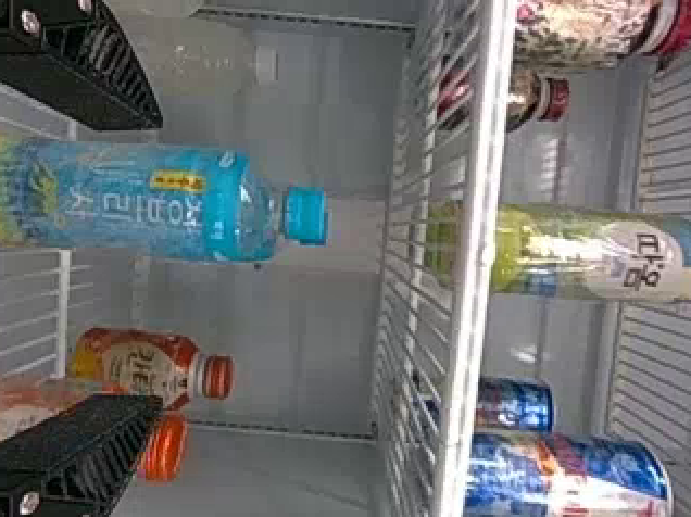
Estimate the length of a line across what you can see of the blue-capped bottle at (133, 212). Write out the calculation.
Physical span ≈ 5.8 cm
Opposite edges: (131, 249), (138, 145)
Apparent span = √((138 − 131)² + (249 − 145)²) = 104 px
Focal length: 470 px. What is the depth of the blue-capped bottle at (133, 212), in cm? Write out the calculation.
Distance = focal length × physical span / apparent span = 470 × 5.8 / 104 = 26.2 cm
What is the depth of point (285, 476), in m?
0.449
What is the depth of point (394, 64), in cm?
54.0
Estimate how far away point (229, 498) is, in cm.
40.2
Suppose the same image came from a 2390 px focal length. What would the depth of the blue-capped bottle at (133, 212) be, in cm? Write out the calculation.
Distance = focal length × physical span / apparent span = 2390 × 5.8 / 104 = 133.3 cm
